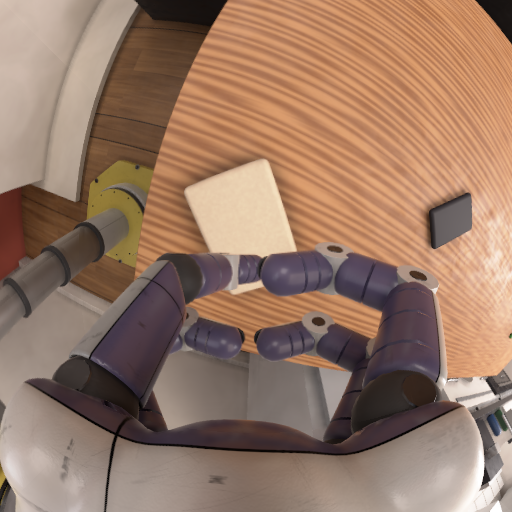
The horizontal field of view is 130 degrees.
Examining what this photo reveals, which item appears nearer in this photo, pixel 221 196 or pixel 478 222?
pixel 221 196

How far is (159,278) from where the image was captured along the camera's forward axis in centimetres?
9.2

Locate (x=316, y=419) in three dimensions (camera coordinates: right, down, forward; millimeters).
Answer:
(190, 513, 561)

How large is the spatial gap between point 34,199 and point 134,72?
1.110 metres

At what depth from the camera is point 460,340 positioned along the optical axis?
46.8 cm

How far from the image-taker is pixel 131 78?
75.0 centimetres

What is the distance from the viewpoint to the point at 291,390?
74.8 centimetres

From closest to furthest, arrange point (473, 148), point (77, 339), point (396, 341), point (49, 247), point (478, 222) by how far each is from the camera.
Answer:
point (396, 341) → point (473, 148) → point (478, 222) → point (49, 247) → point (77, 339)

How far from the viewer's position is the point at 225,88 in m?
0.239

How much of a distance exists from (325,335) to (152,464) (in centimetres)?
14.3

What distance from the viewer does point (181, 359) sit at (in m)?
1.288

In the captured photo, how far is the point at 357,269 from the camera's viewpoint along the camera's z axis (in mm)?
118

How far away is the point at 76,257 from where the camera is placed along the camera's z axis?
594 millimetres

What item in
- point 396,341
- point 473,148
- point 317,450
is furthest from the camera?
point 473,148

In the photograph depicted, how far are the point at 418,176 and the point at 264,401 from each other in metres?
1.065

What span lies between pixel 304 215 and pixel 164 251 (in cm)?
22.6

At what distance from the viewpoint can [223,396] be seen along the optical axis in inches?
46.02

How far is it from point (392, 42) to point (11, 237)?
2212 mm

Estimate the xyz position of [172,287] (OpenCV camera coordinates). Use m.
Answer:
(-0.036, 0.014, 0.092)

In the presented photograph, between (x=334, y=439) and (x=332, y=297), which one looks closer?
(x=334, y=439)

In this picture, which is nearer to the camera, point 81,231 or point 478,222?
point 478,222

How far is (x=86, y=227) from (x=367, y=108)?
0.929 m

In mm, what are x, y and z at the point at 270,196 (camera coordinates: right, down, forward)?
(19, -76, 281)
